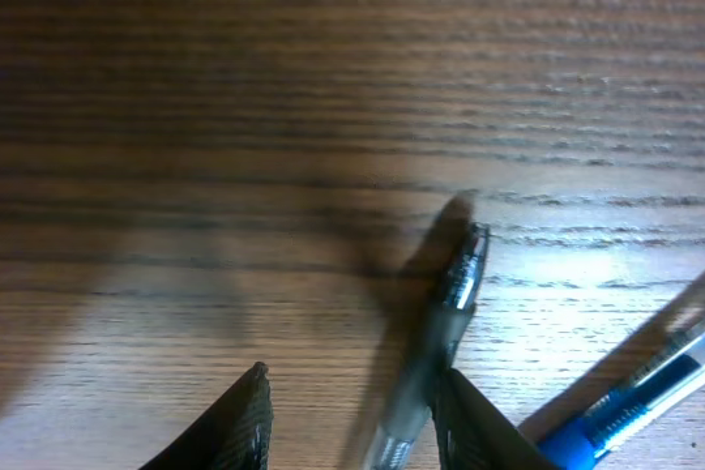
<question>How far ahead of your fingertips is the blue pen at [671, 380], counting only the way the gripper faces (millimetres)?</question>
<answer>5 millimetres.</answer>
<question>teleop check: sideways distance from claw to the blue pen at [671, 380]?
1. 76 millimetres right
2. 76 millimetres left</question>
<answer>1. 76 millimetres right</answer>
